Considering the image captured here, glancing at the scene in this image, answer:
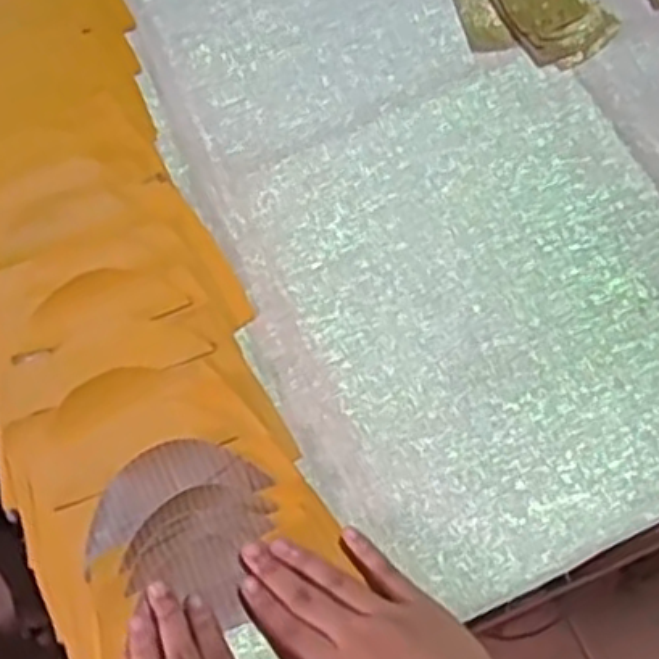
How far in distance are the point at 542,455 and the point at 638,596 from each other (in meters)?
0.766

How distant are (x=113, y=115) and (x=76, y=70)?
48mm

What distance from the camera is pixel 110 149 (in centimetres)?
66.8

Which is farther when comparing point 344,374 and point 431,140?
point 431,140

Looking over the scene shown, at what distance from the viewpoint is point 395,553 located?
0.557m

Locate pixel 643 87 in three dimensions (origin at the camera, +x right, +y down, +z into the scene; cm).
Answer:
(22.0, -17.0, 68.5)

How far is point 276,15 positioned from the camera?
73.1 cm

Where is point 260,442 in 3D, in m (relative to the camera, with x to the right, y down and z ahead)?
(-0.040, 0.066, 0.580)

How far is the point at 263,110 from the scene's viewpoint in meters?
0.695

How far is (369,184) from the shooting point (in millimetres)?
662

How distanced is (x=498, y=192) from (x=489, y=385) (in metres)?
0.137

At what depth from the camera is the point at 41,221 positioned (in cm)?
63.3

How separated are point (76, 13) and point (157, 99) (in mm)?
98

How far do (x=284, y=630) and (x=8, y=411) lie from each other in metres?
0.205

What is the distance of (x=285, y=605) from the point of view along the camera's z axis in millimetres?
529

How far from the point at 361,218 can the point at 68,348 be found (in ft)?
0.669

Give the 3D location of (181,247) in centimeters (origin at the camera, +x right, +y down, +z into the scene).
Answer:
(-9.5, -5.3, 64.1)

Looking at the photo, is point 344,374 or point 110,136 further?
point 110,136

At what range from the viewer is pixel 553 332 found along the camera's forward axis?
60.8 cm

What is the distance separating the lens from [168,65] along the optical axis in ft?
2.336
